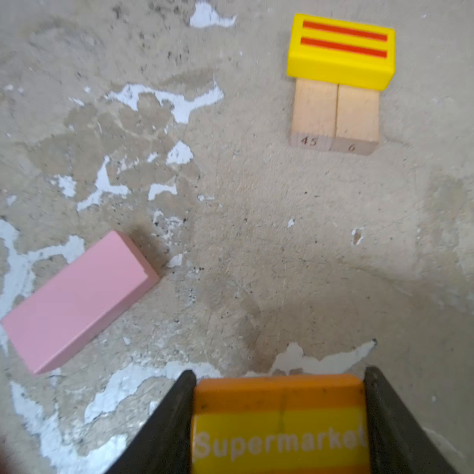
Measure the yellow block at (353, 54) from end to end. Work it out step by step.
True span ≈ 5.6 cm
Edges: (290, 44), (394, 61)
Span in the image = sqrt((394 - 290)^2 + (61 - 44)^2) = 105 px
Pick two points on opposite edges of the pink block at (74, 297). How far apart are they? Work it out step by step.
True span ≈ 3.2 cm
Edges: (56, 275), (101, 331)
Span in the image = sqrt((101 - 56)^2 + (331 - 275)^2) = 72 px
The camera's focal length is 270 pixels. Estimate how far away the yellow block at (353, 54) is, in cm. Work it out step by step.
Depth = focal length * true span / span in the image = 270 * 5.6 / 105 = 14.4 cm
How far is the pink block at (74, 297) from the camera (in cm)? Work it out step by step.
Depth = focal length * true span / span in the image = 270 * 3.2 / 72 = 12.0 cm
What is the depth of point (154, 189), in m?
0.150
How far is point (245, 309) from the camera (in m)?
0.138
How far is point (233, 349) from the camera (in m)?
0.133
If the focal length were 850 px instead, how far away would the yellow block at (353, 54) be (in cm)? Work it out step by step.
Depth = focal length * true span / span in the image = 850 * 5.6 / 105 = 45.3 cm
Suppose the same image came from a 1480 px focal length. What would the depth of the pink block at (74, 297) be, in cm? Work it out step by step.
Depth = focal length * true span / span in the image = 1480 * 3.2 / 72 = 65.8 cm
